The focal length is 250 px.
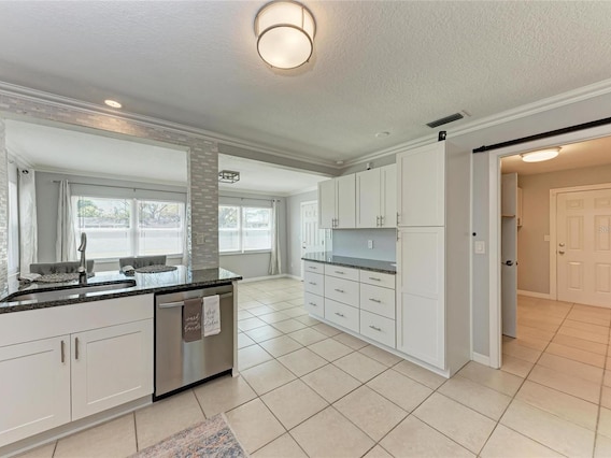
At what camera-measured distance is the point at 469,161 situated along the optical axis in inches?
112

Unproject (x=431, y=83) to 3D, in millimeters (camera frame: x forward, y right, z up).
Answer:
(2070, 1013, 1187)

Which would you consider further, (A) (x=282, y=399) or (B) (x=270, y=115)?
(B) (x=270, y=115)

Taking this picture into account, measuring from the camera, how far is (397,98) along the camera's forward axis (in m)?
2.29

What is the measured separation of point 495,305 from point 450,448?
5.21 feet

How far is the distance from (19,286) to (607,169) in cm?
806

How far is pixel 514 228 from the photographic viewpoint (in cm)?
335

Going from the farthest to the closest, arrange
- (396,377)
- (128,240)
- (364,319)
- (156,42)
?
(128,240), (364,319), (396,377), (156,42)

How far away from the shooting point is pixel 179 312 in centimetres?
202

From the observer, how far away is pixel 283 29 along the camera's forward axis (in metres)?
1.26

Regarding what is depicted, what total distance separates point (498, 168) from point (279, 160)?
2.61 m

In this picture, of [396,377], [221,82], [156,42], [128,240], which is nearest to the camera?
[156,42]

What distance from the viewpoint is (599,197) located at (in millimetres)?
4595

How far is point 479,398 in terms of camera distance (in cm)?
215

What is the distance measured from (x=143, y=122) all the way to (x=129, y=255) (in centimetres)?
371

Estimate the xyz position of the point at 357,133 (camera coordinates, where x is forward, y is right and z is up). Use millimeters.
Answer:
(3112, 628, 1188)

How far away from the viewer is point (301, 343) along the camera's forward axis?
3.07 metres

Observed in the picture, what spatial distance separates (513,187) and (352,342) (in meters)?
2.91

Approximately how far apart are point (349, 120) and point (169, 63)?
1.77m

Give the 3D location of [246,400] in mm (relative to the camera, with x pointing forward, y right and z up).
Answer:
(2035, -504, -1437)

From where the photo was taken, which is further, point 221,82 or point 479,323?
point 479,323

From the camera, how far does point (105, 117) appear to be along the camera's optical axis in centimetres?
228

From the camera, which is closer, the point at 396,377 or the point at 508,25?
the point at 508,25
